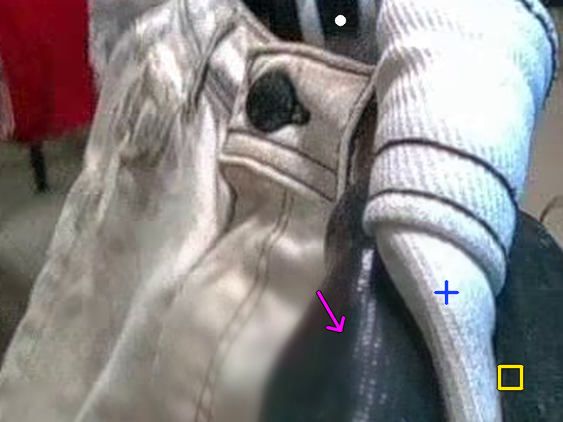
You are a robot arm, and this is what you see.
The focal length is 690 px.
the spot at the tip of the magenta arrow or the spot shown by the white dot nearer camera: The spot at the tip of the magenta arrow.
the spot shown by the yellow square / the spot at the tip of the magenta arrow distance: 1.6 cm.
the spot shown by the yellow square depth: 6.2 cm.
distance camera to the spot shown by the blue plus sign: 6.0 cm.
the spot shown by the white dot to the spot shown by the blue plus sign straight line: 34.1 cm.
